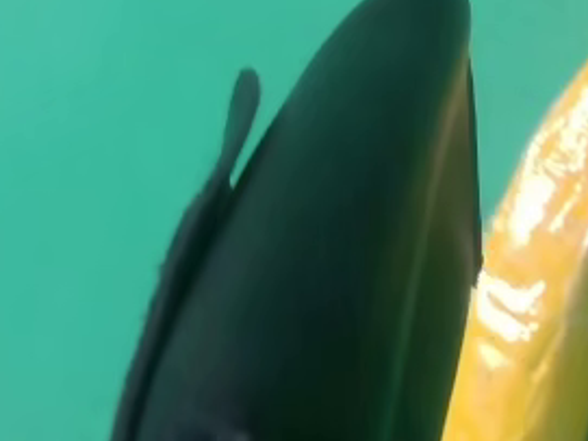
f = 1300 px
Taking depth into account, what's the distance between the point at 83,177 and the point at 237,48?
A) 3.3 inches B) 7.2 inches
A
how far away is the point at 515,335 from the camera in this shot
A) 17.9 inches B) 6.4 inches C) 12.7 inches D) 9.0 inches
C
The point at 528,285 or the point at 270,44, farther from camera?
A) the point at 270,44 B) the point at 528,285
A
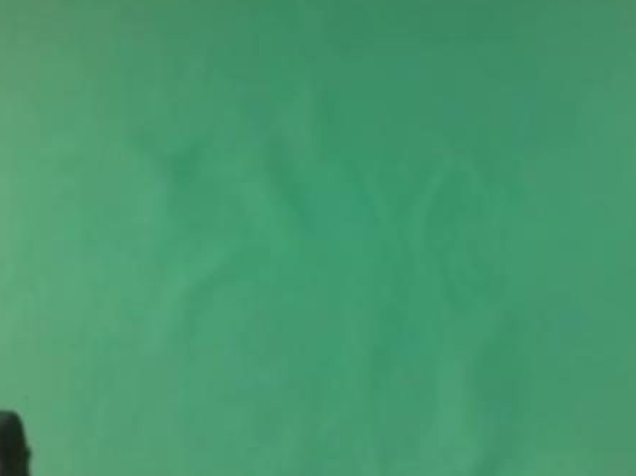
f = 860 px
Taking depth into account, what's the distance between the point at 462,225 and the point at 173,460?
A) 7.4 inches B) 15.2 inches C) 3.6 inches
A
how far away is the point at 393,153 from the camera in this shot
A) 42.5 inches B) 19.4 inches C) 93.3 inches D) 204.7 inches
B
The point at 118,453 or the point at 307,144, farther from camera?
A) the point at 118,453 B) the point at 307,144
B
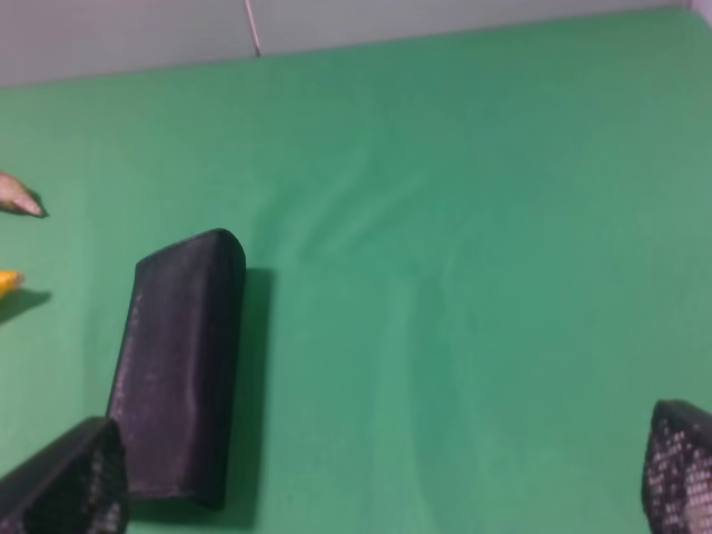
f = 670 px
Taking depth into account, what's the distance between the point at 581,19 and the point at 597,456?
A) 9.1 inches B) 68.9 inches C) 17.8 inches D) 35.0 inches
C
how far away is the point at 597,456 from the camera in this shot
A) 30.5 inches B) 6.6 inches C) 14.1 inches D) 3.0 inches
C
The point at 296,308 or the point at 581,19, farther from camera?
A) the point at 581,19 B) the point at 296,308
A
